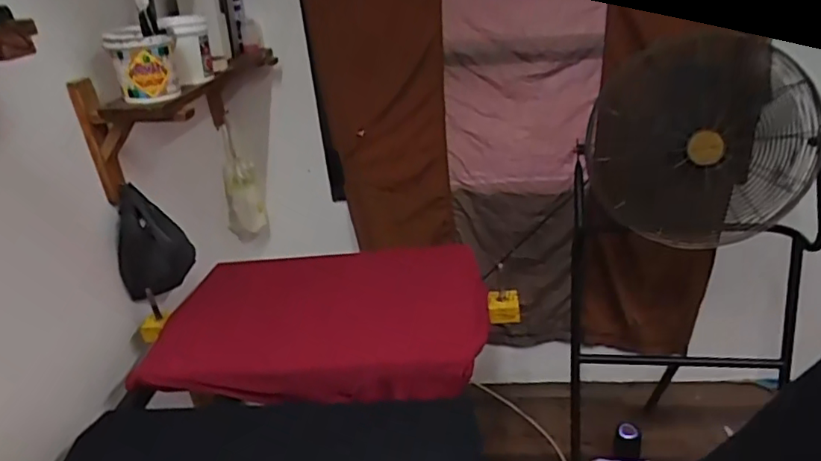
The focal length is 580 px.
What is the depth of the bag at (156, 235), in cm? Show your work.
Edges: (134, 185), (134, 301)
True size ≈ 24.3 cm
Size in the image = 301 - 185 = 116 px
Distance = focal length × true size / size in the image = 580 × 24.3 / 116 = 121.5 cm
